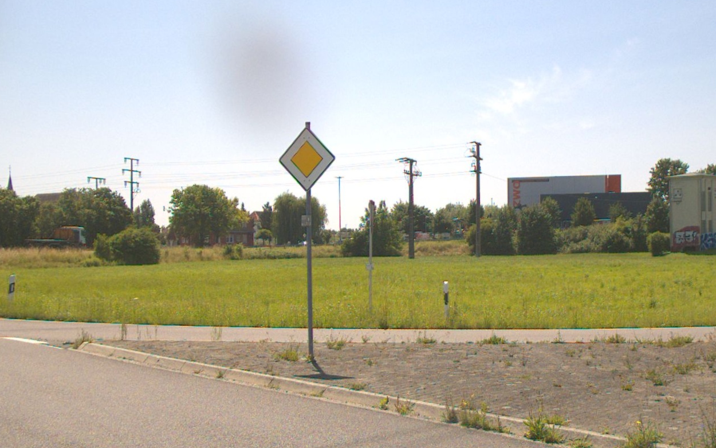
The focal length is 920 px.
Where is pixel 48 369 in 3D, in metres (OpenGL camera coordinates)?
(-4.10, -1.85, -12.58)

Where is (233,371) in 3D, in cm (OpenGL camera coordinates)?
(-155, -176, -1163)

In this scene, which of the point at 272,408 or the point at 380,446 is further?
the point at 272,408

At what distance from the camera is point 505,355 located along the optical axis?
12301 mm

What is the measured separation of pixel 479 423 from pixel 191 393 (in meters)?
3.64

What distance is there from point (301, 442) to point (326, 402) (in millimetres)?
1868

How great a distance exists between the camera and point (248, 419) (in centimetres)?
879

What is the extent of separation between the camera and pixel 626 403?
28.5 feet

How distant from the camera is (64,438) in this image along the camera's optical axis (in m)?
7.98

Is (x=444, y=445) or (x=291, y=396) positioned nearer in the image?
(x=444, y=445)

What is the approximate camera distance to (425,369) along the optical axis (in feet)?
36.8

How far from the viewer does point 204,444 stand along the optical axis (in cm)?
764

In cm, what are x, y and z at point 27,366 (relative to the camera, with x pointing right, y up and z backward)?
(-446, -184, -1283)

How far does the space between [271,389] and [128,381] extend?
1937mm

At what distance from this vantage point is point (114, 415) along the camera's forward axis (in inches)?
356

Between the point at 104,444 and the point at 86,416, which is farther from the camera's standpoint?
the point at 86,416

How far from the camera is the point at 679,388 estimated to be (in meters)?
9.48

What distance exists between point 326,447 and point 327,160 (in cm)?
540

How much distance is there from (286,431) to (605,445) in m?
2.73

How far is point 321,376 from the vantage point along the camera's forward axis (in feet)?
35.9

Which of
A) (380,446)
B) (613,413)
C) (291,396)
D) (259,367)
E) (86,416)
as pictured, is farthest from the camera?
(259,367)

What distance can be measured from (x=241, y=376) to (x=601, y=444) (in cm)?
533

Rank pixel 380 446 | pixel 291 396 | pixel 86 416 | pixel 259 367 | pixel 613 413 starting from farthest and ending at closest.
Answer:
pixel 259 367, pixel 291 396, pixel 86 416, pixel 613 413, pixel 380 446
